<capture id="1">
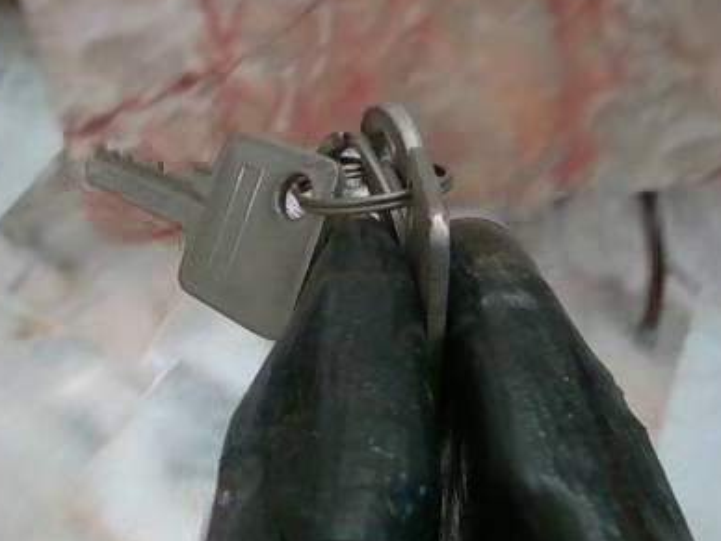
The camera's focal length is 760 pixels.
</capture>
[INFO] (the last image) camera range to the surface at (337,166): 4.0 inches
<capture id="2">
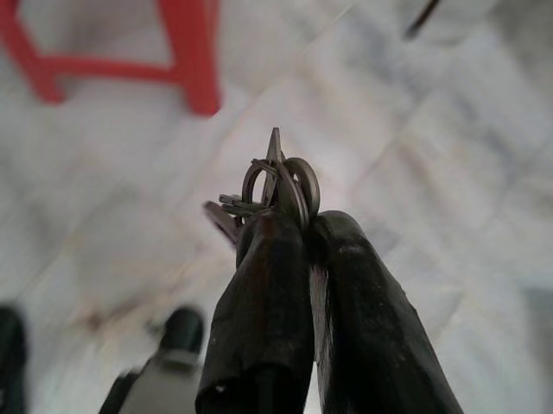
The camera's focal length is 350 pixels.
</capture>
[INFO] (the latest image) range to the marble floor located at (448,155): 30.6 inches
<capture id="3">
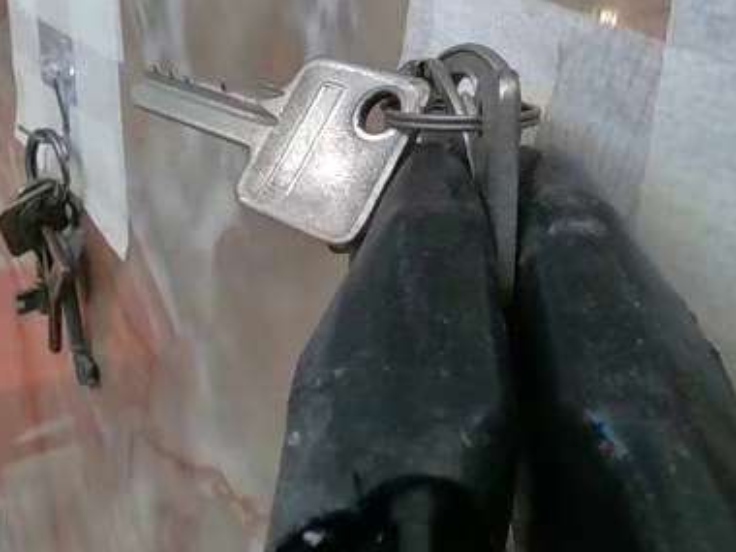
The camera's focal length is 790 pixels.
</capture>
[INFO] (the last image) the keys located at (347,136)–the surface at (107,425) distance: 9.0 inches
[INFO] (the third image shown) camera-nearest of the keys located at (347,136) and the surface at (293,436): the surface at (293,436)
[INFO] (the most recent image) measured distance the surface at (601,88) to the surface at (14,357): 15.3 inches
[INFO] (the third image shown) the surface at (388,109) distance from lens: 4.4 inches
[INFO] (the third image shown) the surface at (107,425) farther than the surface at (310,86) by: 7.4 inches
